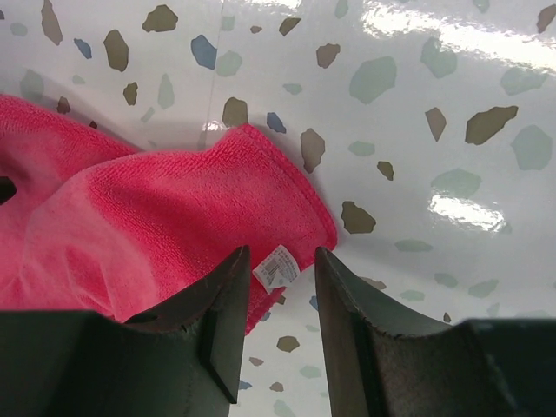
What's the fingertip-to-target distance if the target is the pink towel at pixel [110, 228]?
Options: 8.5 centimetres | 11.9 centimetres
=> 8.5 centimetres
